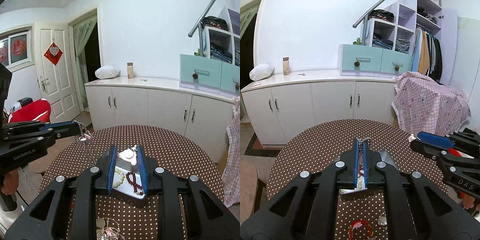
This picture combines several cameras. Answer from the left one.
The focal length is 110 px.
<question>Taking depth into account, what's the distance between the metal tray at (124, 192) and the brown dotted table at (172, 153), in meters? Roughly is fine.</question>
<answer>roughly 0.23 meters</answer>
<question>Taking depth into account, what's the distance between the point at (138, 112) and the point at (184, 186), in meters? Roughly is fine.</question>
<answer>roughly 1.02 meters</answer>
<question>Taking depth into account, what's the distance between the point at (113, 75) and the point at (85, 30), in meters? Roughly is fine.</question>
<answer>roughly 1.19 meters</answer>
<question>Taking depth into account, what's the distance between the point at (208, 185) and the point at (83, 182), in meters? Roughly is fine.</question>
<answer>roughly 0.33 meters</answer>
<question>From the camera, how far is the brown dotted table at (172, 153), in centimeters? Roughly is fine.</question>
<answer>roughly 34 centimeters</answer>
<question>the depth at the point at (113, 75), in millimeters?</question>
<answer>roughly 1400 millimeters</answer>
